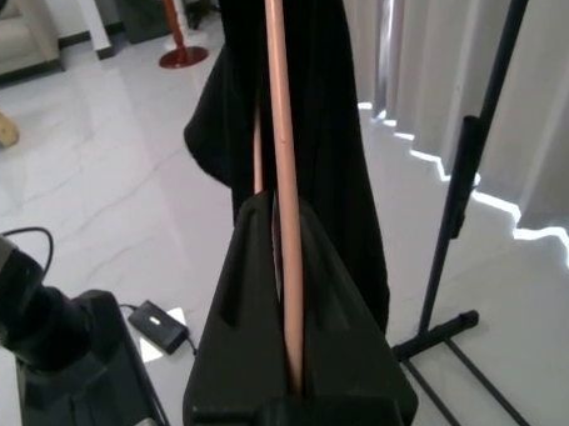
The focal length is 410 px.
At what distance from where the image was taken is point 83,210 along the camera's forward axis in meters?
1.699

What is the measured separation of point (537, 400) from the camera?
107.6cm

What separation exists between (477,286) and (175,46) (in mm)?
2626

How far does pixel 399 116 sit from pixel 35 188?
177.3 cm

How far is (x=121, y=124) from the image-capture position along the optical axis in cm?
222.1

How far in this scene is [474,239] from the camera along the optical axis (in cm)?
145.1

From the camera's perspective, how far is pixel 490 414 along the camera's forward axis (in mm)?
1061

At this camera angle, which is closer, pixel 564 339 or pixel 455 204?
pixel 455 204

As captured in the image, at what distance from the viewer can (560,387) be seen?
109.2 centimetres

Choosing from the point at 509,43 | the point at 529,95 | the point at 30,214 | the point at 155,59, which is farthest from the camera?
the point at 155,59

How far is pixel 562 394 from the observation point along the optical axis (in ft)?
3.544

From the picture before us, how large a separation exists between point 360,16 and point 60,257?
65.84 inches

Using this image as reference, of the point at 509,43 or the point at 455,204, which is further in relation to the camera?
the point at 455,204

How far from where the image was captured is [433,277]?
1018 mm

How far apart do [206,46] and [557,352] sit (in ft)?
8.659

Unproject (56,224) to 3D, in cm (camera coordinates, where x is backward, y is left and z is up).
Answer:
(-165.3, 99.3, -4.9)

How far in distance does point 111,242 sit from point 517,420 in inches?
55.11

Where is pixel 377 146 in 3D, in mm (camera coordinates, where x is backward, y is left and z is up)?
(-1866, -407, 298)

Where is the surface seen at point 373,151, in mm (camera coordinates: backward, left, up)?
(-1849, -387, 273)

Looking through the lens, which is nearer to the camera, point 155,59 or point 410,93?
point 410,93

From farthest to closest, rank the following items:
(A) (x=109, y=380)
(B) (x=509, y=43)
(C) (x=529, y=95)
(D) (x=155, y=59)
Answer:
(D) (x=155, y=59)
(C) (x=529, y=95)
(B) (x=509, y=43)
(A) (x=109, y=380)

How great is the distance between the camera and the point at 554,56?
47.68 inches

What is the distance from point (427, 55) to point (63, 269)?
1615mm
